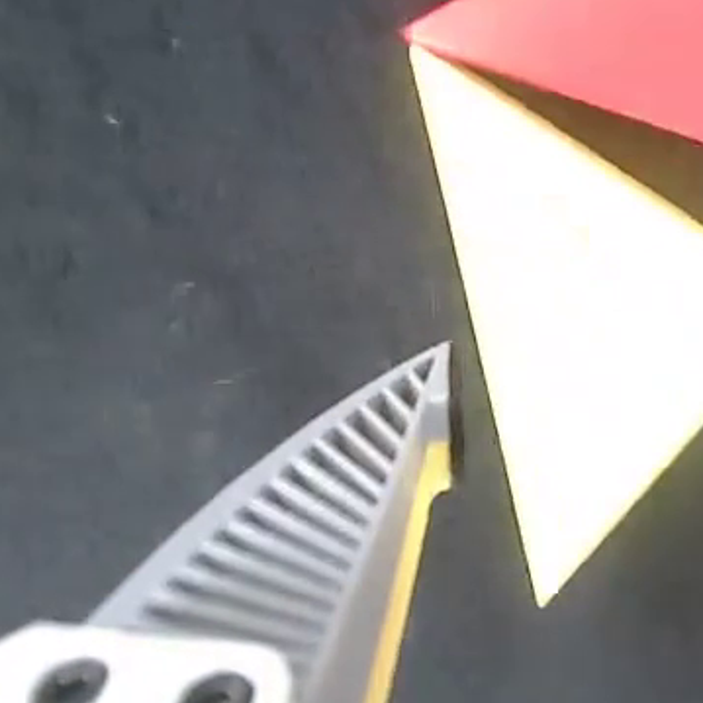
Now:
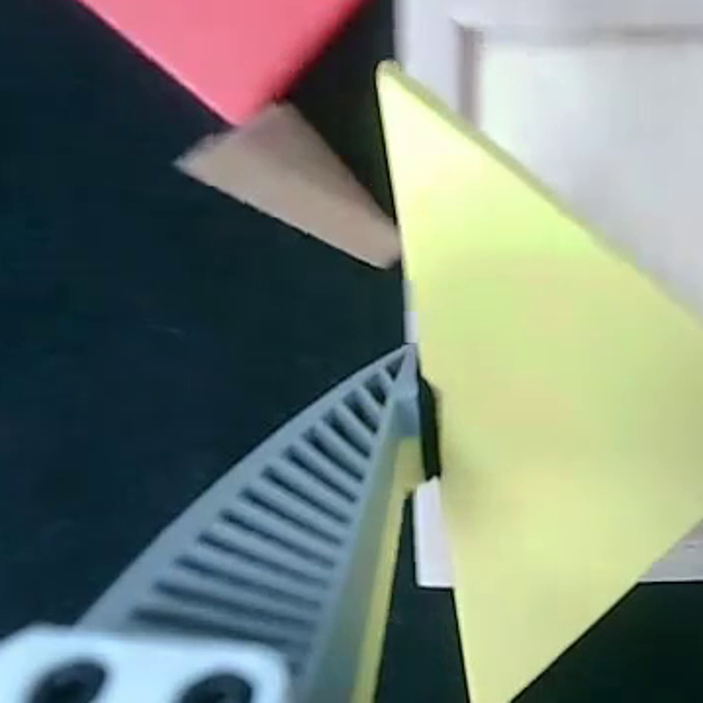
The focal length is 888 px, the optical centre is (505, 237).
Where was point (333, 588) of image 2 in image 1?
on the gripper
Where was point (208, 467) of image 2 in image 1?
out of view
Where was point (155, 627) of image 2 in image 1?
on the gripper
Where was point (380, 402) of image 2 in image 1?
on the gripper
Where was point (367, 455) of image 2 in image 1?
on the gripper
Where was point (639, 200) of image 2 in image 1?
out of view
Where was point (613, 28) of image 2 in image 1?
out of view
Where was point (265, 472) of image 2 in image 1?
on the gripper
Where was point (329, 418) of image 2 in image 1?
on the gripper
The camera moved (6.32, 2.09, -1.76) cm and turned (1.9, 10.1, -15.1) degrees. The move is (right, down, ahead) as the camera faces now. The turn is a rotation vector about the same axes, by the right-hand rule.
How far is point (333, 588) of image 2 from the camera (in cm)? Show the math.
Match in image 1: it moves with the camera, so can't triangulate
Estimated depth: about 8.4 cm
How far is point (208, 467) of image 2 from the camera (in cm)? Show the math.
Match in image 1: out of view, so can't triangulate
Estimated depth: about 17.4 cm
